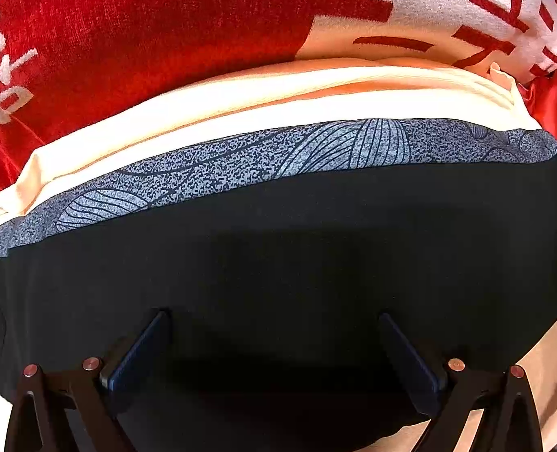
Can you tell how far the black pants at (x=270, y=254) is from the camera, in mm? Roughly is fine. 136
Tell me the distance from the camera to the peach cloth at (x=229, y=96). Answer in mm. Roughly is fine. 154
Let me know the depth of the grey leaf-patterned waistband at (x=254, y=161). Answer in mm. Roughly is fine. 140
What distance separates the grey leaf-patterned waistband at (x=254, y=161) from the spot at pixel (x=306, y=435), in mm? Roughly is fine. 155
